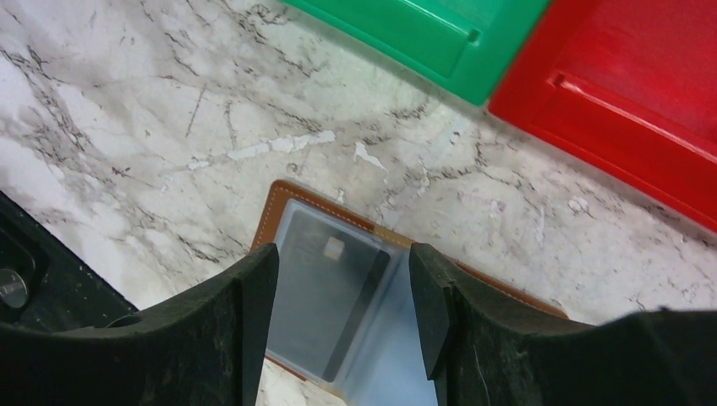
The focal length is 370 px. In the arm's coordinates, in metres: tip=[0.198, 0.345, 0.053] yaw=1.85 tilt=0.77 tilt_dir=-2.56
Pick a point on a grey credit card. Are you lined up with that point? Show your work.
Grey credit card: at (332, 266)
Spot straight below the gripper: (365, 232)
Error right in the image ≈ -0.018 m
Error up in the image ≈ -0.018 m
Image right, in the arm's axes = (cos(yaw), sin(yaw)) = (cos(1.85), sin(1.85)) = (-0.276, 0.961)
Image up, in the arm's axes = (-sin(yaw), cos(yaw)) = (-0.961, -0.276)
Move = error right × image right + error up × image up = -0.018 × (-0.276, 0.961) + (-0.018) × (-0.961, -0.276) = (0.022, -0.012) m
Goal = tip + move = (0.198, 0.345) + (0.022, -0.012) = (0.220, 0.333) m
Distance to move = √(0.022² + (-0.012)²) = 0.025 m
Lined up (within 0.02 m)? 0.025 ≥ 0.02, so no
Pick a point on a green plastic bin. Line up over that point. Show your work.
Green plastic bin: at (454, 38)
Spot straight below the gripper: (365, 232)
Error right in the image ≈ 0.041 m
Error up in the image ≈ 0.077 m
Image right, in the arm's axes = (cos(yaw), sin(yaw)) = (cos(1.85), sin(1.85)) = (-0.276, 0.961)
Image up, in the arm's axes = (-sin(yaw), cos(yaw)) = (-0.961, -0.276)
Move = error right × image right + error up × image up = 0.041 × (-0.276, 0.961) + 0.077 × (-0.961, -0.276) = (-0.085, 0.018) m
Goal = tip + move = (0.198, 0.345) + (-0.085, 0.018) = (0.113, 0.363) m
Distance to move = √((-0.085)² + 0.018²) = 0.087 m
Lined up already (within 0.02 m)? 0.087 ≥ 0.02, so no
